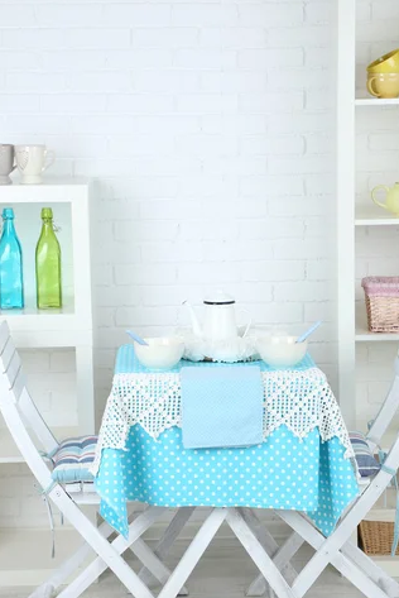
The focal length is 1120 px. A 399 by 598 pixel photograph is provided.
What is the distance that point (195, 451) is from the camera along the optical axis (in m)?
3.29

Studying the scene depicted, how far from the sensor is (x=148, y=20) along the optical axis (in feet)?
13.2

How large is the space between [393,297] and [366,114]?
0.71m

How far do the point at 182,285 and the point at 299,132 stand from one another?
705 millimetres

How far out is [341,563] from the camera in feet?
11.1

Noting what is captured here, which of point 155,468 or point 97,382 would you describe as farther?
point 97,382

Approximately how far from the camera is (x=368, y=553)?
13.1 ft

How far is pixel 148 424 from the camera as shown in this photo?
3268 mm

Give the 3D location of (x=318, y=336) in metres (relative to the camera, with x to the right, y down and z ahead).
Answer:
(0.45, 0.14, 4.22)

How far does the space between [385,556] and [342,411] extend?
1.85ft

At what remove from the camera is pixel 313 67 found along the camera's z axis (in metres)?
4.04

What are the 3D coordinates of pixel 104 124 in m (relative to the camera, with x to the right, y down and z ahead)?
(-0.34, -0.63, 4.07)

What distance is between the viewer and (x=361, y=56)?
13.3ft

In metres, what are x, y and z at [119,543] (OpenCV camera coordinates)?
(-0.24, 0.74, 3.41)

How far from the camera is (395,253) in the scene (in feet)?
13.7

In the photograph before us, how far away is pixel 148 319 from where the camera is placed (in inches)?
165

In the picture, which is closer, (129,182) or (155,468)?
(155,468)

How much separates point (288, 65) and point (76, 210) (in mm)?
959

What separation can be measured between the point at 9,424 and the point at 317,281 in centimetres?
138

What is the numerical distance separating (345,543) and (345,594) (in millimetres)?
303

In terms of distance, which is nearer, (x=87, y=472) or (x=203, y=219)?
(x=87, y=472)
